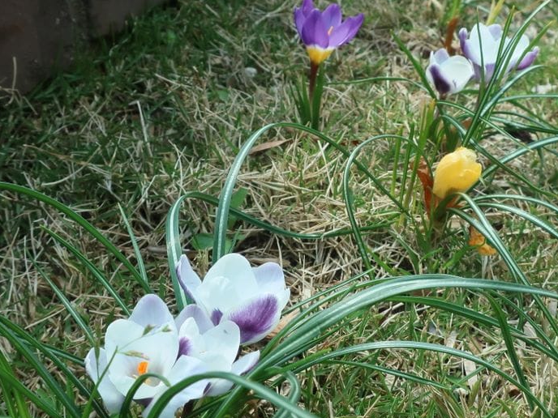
Range to the white petal near x=103, y=381 (millimeters)? Return JSON.
=> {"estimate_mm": 490}
which of the point at x=251, y=285 and the point at x=212, y=17 does the camera see from farther away
Return JSON.
=> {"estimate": "point at x=212, y=17"}
Taking 230 mm as the threshold, is the clump of crocus near x=162, y=358 beyond it from the camera? Return JSON.
=> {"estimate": true}
Depth-wise, which is further back, the point at x=190, y=172 or the point at x=482, y=408? Return JSON.
=> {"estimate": "point at x=190, y=172"}
How far apart are the clump of crocus near x=162, y=358 and the white petal near x=103, y=381 in real space, point to point (millimeters)? Return JSON.
=> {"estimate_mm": 30}
Give an estimate of the distance between the point at x=212, y=17 and the point at x=482, y=408. (Unit: millimeters) Return JSON.
=> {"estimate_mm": 476}
